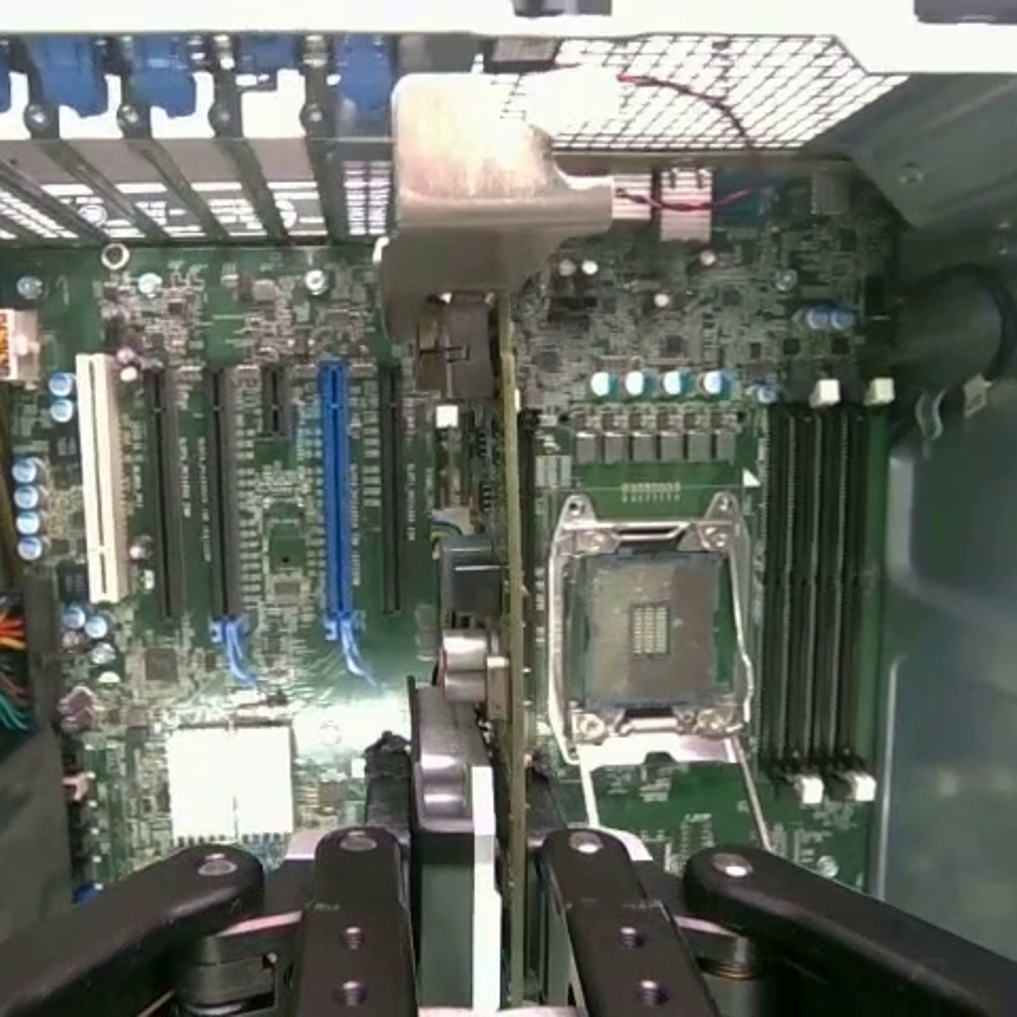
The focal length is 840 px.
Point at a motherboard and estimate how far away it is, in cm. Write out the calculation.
Position in the image: (248, 488)
Endpoints: (19, 530), (879, 533)
Apparent size = √((879 - 19)² + (533 - 530)²) = 860 px
True size ≈ 31.5 cm
Depth = focal length × true size / apparent size = 840 × 31.5 / 860 = 30.8 cm
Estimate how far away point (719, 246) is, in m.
0.300
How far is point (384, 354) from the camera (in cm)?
29.9
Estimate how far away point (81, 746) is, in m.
0.308
